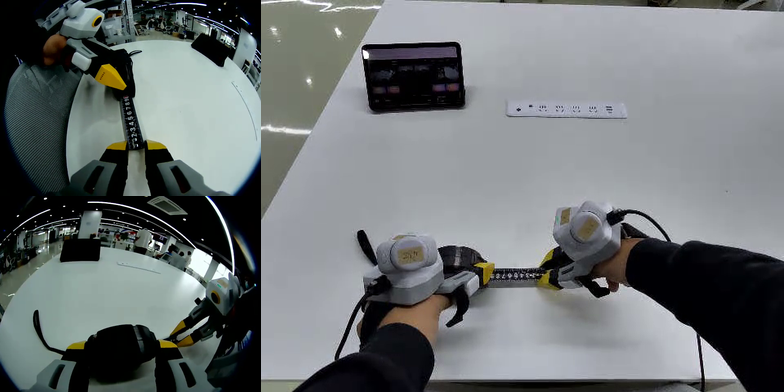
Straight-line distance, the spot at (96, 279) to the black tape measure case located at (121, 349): 0.254 metres.
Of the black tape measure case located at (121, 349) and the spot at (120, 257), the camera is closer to the black tape measure case located at (121, 349).
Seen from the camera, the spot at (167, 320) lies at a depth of 0.216 metres.
